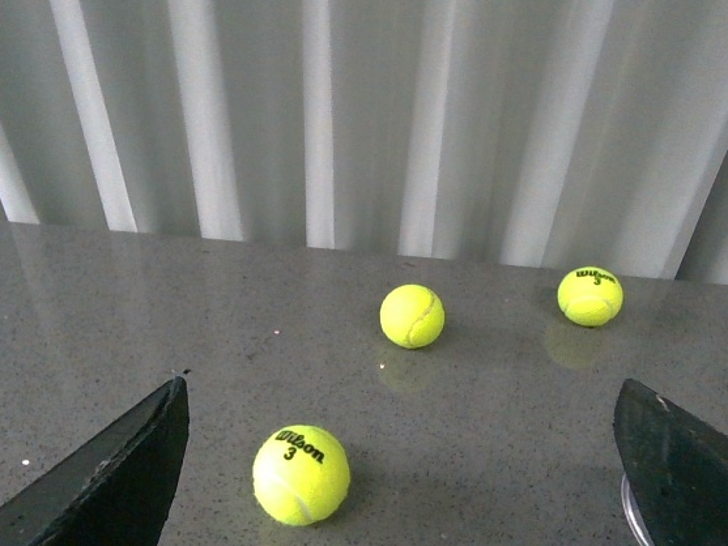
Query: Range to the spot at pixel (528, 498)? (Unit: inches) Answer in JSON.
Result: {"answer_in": 16}
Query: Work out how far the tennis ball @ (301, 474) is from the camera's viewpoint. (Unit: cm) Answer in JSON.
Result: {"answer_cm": 34}
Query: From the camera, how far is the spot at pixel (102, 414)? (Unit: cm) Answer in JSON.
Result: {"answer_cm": 45}
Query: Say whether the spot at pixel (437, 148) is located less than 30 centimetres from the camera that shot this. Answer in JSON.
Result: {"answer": false}
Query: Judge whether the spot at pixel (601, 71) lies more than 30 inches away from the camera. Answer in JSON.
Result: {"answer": false}
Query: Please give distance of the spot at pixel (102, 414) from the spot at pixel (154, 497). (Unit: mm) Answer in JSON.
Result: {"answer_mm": 424}
